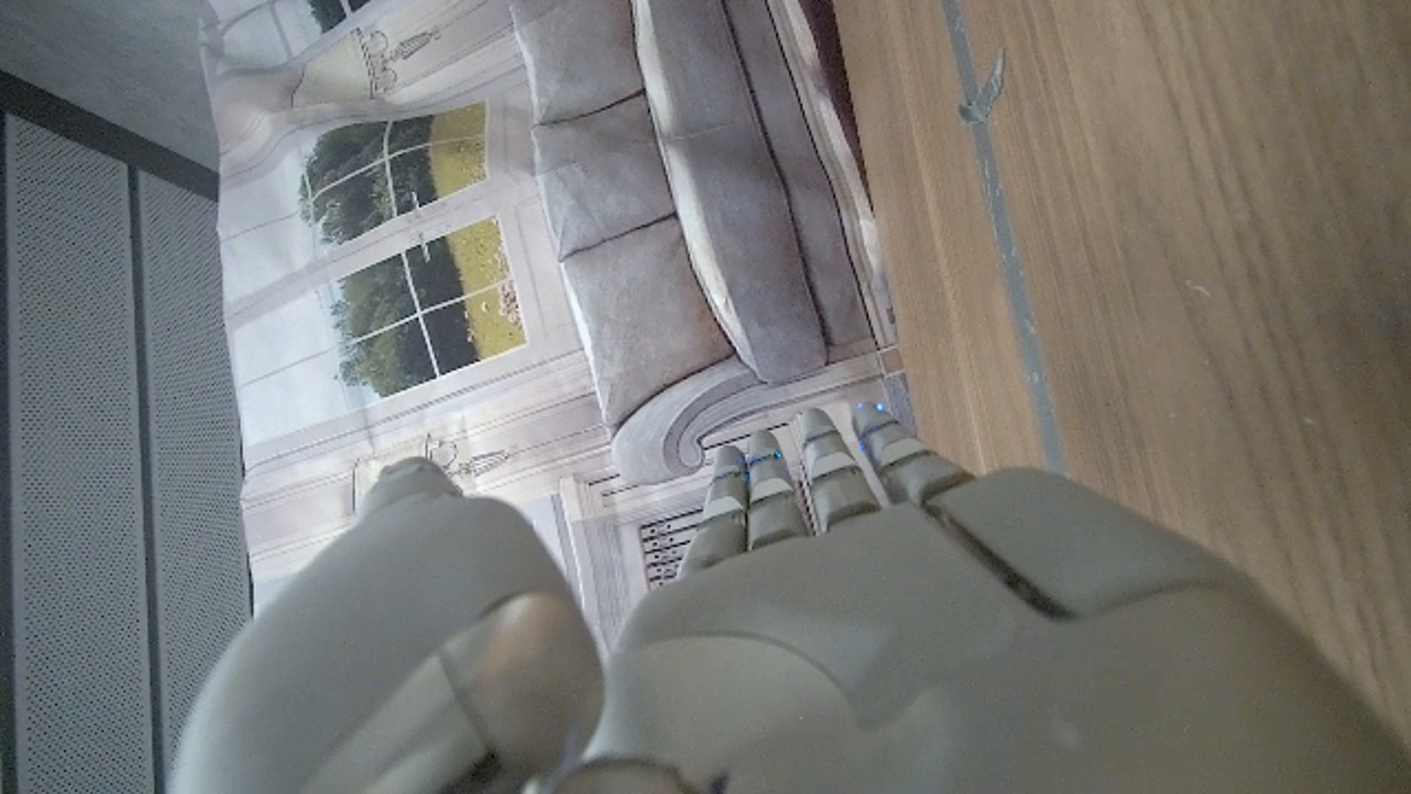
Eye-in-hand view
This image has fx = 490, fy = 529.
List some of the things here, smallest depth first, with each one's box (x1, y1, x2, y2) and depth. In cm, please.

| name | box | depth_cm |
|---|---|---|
| printed fabric backdrop | [203, 0, 545, 465] | 63.2 |
| gray perforated panel | [139, 174, 249, 768] | 115.7 |

